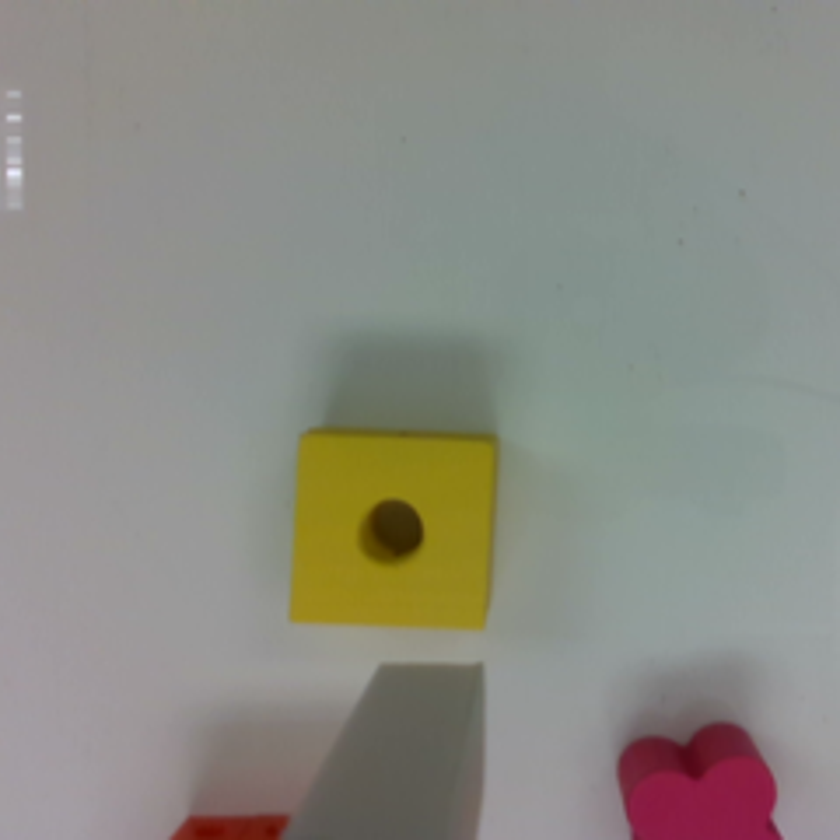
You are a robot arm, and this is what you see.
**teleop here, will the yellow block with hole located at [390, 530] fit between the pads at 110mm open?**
Yes.

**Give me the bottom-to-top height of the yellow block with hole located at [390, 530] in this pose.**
30mm.

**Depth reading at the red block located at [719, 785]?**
281mm.

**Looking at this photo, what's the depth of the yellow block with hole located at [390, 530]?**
296mm.

